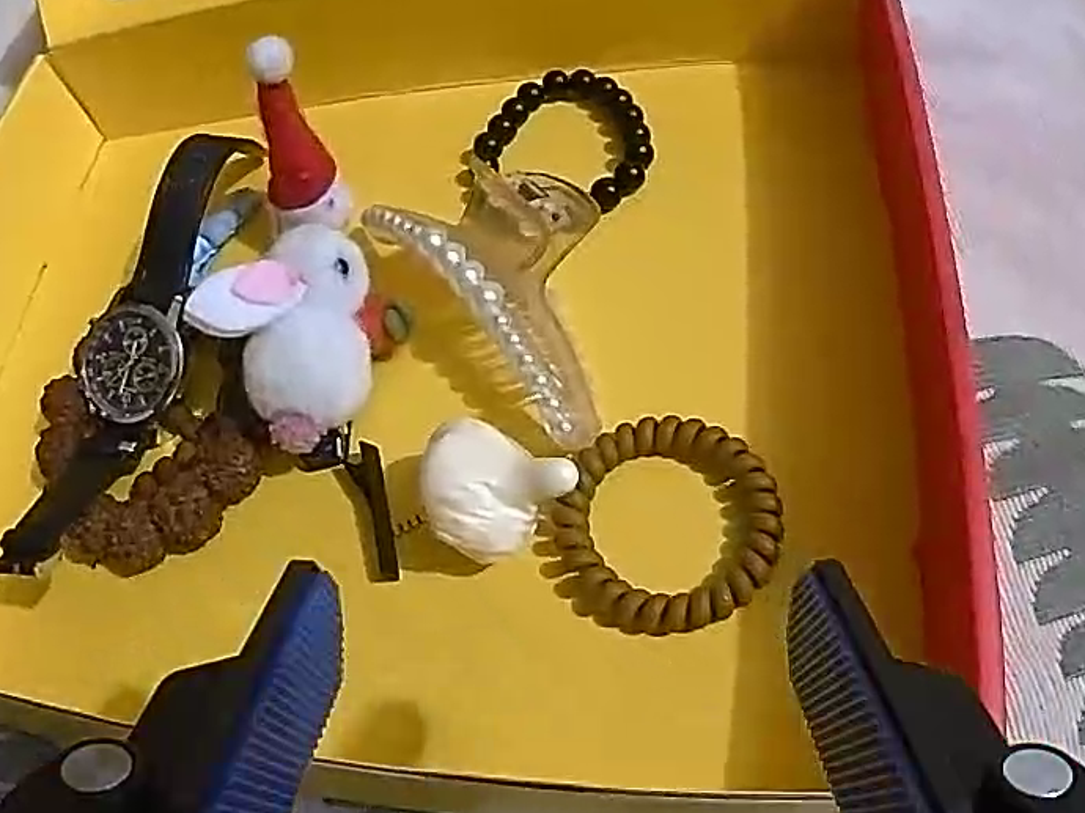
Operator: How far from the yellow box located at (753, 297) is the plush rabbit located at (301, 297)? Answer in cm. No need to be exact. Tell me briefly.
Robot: That's roughly 12 cm.
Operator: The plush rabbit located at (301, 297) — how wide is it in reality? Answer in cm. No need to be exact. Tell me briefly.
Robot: It measures about 4 cm.
